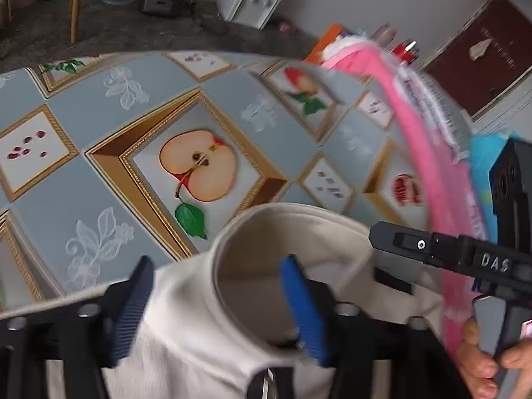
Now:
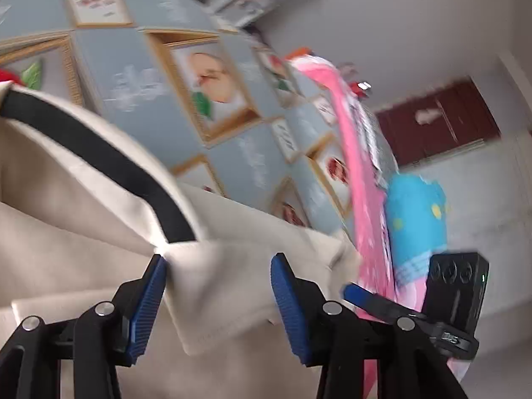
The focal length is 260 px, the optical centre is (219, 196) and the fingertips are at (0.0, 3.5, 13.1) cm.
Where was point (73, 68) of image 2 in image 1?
[22, 259]
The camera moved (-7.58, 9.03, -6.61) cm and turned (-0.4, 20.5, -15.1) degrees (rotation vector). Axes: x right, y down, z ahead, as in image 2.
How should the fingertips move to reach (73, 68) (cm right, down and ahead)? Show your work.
Match in image 1: (22, 259)
Lens distortion: too large to triangulate
Depth by eye ≈ 14.6 cm
Right of the camera ≈ -10.3 cm
Down from the camera ≈ -9.0 cm
Offset = (right, down, depth) - fingertips = (-10.3, -9.0, 14.6) - (0.0, 3.5, 13.1) = (-10.3, -12.5, 1.5) cm
Between the fingers? no
